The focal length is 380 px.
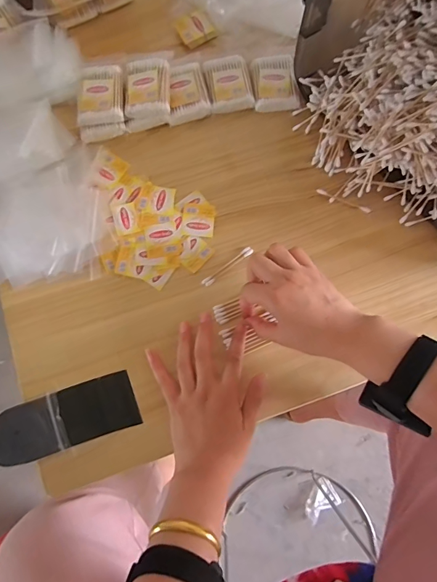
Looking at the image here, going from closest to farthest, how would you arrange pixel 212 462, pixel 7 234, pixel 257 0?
pixel 212 462, pixel 7 234, pixel 257 0

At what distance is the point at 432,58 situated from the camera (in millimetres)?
395

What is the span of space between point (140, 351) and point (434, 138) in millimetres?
399

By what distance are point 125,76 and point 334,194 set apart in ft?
1.001

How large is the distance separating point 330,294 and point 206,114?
295 mm

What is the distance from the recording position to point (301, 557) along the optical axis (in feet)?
2.774

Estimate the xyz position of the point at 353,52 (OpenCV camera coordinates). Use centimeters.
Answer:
(17.0, -30.0, 47.6)

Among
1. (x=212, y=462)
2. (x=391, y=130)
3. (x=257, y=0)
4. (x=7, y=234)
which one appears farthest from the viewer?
(x=257, y=0)

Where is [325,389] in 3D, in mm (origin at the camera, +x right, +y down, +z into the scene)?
(121, 111, 429)

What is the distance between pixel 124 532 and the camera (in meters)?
0.449

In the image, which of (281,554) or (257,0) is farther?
(281,554)

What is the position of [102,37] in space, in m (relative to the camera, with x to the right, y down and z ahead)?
(-0.173, -0.379, 0.581)

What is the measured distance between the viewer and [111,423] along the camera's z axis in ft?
1.864

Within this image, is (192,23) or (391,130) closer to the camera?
(391,130)

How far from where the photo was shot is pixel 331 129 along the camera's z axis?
18.72 inches

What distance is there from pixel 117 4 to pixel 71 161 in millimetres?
253

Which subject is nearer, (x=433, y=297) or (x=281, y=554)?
(x=433, y=297)

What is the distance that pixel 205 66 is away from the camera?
515 mm

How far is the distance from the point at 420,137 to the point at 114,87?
14.53 inches

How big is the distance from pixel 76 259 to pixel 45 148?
5.90 inches

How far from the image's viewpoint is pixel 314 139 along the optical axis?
49.1 cm

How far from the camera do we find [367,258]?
18.13 inches

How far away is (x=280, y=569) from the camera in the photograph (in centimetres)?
83.8
